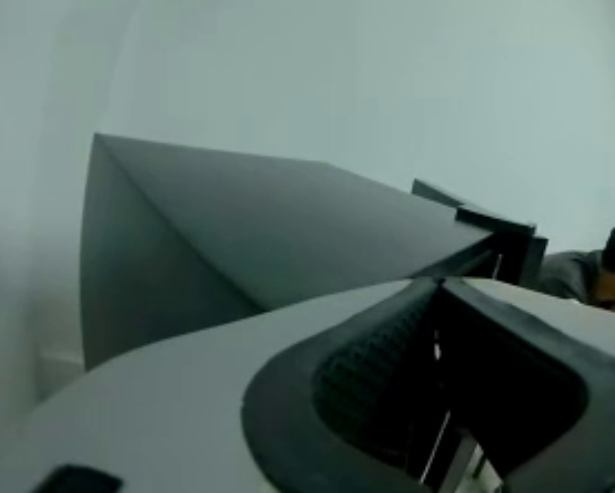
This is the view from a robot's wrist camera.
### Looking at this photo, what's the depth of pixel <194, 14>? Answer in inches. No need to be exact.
27

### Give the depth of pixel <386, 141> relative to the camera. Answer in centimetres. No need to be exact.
97

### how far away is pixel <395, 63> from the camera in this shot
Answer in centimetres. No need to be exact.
86

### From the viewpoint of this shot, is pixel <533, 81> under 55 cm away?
No

